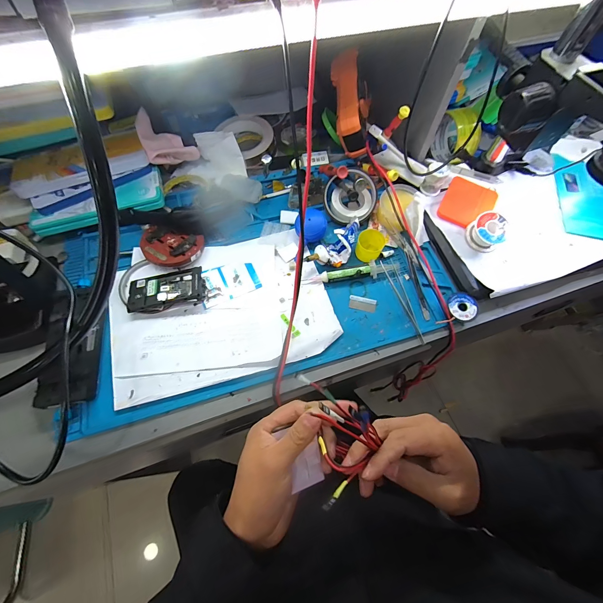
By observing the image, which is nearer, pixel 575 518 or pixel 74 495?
pixel 575 518

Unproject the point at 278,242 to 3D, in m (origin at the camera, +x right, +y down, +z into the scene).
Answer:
(-0.037, -0.093, 0.467)

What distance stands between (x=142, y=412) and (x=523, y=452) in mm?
431

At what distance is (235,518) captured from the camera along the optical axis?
245 mm

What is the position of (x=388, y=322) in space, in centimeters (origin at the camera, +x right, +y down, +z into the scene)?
(12.4, 3.0, 42.3)

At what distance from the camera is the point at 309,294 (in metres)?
0.437

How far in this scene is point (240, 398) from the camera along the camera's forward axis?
375 mm

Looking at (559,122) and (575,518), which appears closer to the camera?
(575,518)

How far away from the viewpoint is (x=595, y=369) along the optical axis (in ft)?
4.026

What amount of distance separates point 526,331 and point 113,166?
5.050 feet

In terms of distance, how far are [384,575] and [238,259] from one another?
39.9 centimetres

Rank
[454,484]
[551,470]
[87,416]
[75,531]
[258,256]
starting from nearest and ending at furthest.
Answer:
[454,484]
[551,470]
[87,416]
[258,256]
[75,531]

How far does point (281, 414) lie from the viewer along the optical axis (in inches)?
11.27

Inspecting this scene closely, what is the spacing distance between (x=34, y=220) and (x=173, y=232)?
0.186 metres

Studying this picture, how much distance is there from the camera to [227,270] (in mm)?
448

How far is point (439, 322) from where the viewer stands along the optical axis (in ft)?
1.371

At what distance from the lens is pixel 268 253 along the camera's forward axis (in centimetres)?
46.0

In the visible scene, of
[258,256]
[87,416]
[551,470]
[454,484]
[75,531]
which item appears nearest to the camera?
[454,484]

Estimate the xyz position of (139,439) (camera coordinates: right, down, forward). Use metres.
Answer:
(-0.188, 0.160, 0.347)

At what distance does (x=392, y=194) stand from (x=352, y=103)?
0.167 metres

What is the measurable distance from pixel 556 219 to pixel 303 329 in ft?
1.490

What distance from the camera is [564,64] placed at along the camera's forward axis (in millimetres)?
363

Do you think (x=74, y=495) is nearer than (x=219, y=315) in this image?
No
